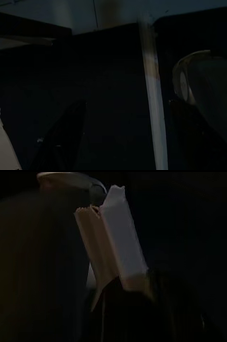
Operator: Depth reading at the small tan-and-white scrap seen at column 112, row 240 in mm? Just the number.
Robot: 89
Operator: Depth reading at the spot at column 184, row 179 in mm? Just the number.
Robot: 569
Operator: Depth reading at the spot at column 116, row 210 in mm? Just the number.
Robot: 92
Operator: Depth reading at the spot at column 131, row 177 in mm? Just the number.
Robot: 578
